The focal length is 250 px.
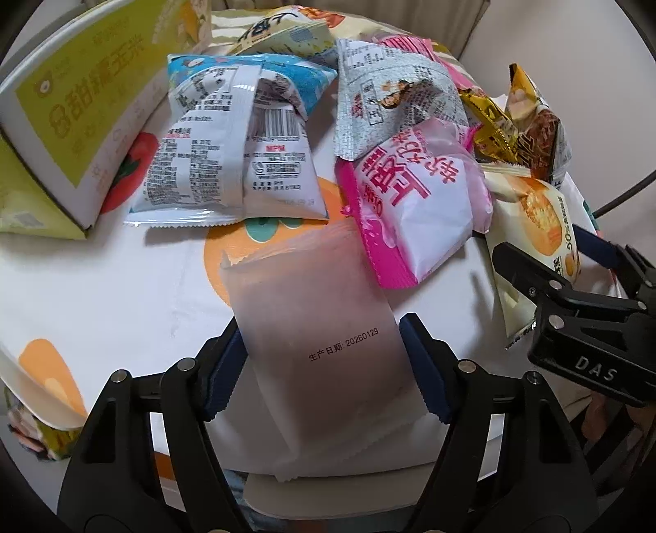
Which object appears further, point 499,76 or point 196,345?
point 499,76

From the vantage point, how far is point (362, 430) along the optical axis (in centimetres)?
9.4

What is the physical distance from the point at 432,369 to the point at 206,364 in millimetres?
75

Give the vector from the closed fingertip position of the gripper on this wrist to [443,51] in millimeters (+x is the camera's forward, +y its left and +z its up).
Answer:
(613, -498, 889)

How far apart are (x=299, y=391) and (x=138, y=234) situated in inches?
4.90

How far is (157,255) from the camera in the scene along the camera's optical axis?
118 millimetres

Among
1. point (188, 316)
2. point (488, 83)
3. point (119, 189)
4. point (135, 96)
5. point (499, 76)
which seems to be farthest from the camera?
point (488, 83)

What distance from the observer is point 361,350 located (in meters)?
0.098

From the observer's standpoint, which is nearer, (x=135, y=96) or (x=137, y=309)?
(x=137, y=309)

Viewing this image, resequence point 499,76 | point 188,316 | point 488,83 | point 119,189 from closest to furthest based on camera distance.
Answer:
point 188,316
point 119,189
point 499,76
point 488,83

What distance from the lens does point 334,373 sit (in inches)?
3.70

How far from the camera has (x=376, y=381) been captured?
0.326 ft

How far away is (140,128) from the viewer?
0.505 feet

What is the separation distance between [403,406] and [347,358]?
4.1 cm

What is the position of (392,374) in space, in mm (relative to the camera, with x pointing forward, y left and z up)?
(102, -30, -55)

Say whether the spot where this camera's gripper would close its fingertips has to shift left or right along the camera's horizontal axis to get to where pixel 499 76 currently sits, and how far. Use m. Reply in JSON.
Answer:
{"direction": "right", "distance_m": 0.700}

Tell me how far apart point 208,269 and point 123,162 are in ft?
0.417

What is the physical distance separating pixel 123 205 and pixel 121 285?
0.057 meters

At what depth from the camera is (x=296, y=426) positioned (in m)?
0.088

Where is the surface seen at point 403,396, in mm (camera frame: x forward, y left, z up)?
(101, -36, -68)

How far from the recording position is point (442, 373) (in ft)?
0.223

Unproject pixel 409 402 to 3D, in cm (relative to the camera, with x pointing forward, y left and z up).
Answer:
(10.1, -3.9, -7.2)

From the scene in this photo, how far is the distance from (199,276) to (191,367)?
60 millimetres

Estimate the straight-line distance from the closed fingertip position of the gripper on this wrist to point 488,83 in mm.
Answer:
1188

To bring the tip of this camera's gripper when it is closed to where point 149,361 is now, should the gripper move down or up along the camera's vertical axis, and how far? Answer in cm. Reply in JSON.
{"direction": "down", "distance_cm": 2.0}

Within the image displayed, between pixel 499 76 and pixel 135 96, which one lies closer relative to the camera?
pixel 135 96

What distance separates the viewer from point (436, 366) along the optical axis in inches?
2.84
